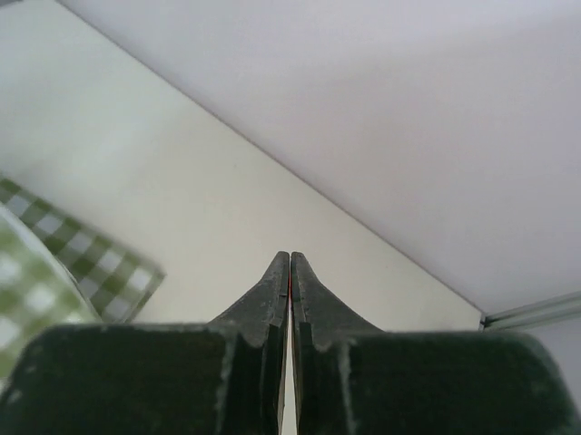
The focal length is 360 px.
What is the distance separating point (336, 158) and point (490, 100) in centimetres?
26.8

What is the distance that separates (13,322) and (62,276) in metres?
0.073

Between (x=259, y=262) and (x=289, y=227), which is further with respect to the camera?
(x=289, y=227)

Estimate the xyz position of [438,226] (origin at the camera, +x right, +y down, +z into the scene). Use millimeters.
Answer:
(268, 16, 656)

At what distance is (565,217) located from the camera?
1.732 feet

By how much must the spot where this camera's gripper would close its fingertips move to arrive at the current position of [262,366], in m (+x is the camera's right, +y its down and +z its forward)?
(-0.002, 0.002, -0.104)

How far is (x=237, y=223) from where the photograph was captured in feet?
2.039

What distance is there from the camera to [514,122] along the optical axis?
1.549 feet

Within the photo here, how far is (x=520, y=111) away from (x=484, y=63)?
0.263 ft

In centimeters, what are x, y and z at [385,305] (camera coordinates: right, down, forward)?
(17.1, 16.5, 65.8)

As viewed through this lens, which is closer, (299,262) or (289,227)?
(299,262)

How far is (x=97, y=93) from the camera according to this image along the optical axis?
0.637 metres

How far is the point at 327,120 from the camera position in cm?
60.9

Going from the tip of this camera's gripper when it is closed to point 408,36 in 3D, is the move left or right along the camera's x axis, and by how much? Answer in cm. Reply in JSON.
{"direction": "right", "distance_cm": 15.3}

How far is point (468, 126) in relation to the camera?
504mm

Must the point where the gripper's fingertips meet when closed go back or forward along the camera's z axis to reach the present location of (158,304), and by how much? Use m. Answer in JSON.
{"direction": "forward", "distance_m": 0.361}

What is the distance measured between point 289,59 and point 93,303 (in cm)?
46.4

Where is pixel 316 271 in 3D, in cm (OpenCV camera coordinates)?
(4.1, 9.7, 63.6)

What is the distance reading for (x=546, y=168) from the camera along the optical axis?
19.37 inches

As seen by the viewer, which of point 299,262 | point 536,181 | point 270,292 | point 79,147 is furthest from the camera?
point 79,147

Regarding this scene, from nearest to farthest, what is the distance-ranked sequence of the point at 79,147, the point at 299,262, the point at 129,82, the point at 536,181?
the point at 299,262
the point at 536,181
the point at 79,147
the point at 129,82

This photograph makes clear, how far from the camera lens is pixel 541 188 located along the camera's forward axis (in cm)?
51.4

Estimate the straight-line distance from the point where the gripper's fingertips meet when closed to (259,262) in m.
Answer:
0.460

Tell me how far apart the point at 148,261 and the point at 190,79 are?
0.374 meters

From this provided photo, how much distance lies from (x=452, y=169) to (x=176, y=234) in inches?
17.85

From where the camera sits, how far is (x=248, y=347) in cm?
3.7

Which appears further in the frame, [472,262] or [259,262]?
[472,262]
